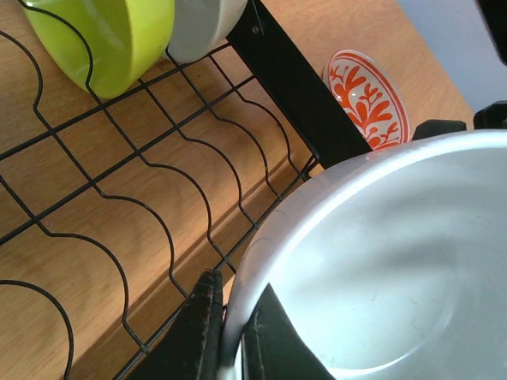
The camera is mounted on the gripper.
Along the image's vertical axis, the white bowl located at <382, 258> is displaced from the red-patterned bowl located at <363, 89> in this direction: down.
Measured along the camera's axes, the move that sends the yellow-green bowl located at <110, 11> to where the red-patterned bowl located at <363, 89> is comes to 22.4 centimeters to the right, 1.7 centimeters down and 14.2 centimeters forward.
If the white bowl located at <382, 258> were picked up and set down at the yellow-green bowl located at <110, 11>, it would have traveled across the image to the left.
Pushing the yellow-green bowl located at <110, 11> to the white bowl located at <382, 258> moves it, in depth from the camera, closer
